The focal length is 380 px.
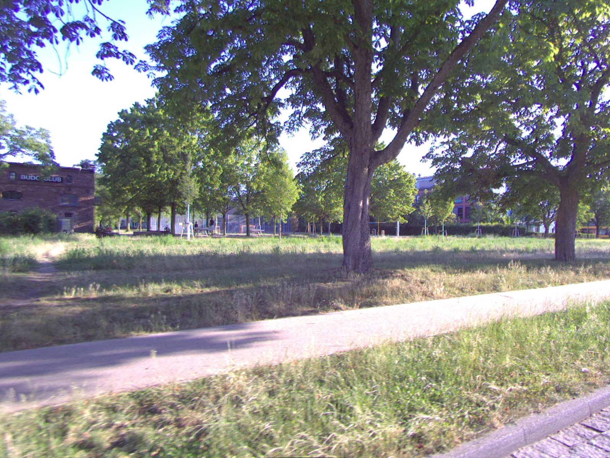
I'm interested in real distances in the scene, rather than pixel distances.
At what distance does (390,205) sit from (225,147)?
94.5ft

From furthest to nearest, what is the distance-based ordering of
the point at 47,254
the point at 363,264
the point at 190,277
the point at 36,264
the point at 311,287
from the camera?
the point at 47,254
the point at 36,264
the point at 363,264
the point at 190,277
the point at 311,287

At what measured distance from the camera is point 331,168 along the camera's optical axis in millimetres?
13856

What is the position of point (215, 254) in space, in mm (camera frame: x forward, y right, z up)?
(14111, -3340, -913)

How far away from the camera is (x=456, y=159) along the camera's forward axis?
15.4m

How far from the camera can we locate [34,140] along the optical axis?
3252 centimetres

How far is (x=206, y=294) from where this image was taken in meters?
6.58

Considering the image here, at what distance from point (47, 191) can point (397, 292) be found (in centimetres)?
4102

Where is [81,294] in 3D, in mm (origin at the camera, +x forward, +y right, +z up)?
(6567, -3897, -1097)

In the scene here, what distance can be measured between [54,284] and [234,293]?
12.5ft

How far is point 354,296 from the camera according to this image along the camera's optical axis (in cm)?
728

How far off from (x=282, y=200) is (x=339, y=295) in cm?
2233

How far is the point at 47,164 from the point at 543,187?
37551 mm

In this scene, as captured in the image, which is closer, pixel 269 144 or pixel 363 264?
pixel 363 264

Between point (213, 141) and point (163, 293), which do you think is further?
point (213, 141)

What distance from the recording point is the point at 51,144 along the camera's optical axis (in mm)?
34129

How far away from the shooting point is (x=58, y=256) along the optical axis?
503 inches

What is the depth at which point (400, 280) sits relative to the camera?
8343mm

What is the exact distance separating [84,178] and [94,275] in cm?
3636

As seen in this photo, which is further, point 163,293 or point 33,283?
point 33,283

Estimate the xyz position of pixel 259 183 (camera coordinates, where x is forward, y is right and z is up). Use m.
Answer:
(33.30, -4.06, 3.86)

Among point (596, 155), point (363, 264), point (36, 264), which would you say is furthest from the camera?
point (596, 155)

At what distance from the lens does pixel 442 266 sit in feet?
34.2
